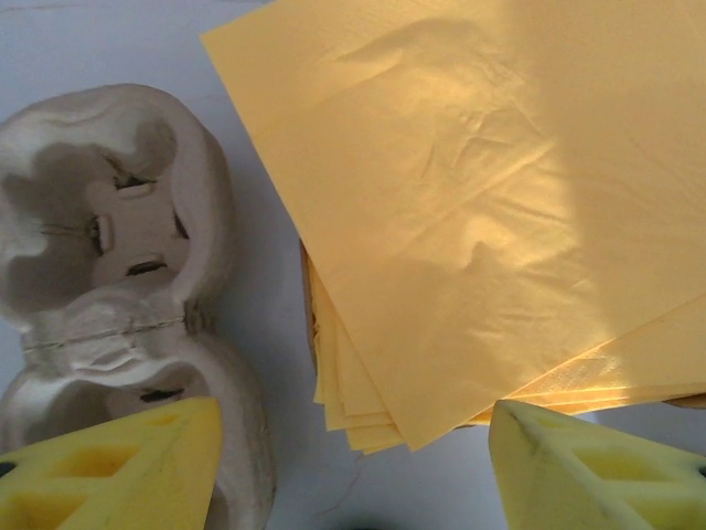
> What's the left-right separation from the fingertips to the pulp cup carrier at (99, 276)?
Left by 12.9 cm
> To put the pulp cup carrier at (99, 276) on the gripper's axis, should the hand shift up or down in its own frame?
Down
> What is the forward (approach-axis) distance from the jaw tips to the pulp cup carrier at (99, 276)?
12.1 cm
